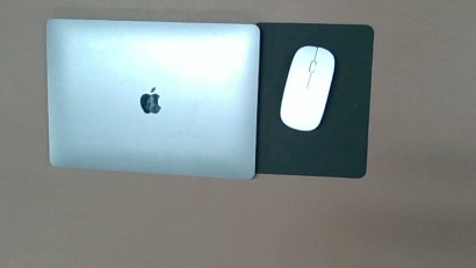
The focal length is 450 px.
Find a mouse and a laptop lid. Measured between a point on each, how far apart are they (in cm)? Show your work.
Mouse: pixel (312, 64), depth ≈ 60.3 cm
Laptop lid: pixel (150, 96), depth ≈ 62.7 cm
Gap across the image ≈ 22.9 cm
Depth gap = 62.7 − 60.3 = 2.4 cm
Total distance = √(gap across the image² + depth gap²) = √(22.9² + 2.4²) = 23.0 cm
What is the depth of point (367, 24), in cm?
59.9
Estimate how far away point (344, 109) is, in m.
0.615
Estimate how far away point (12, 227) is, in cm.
67.9
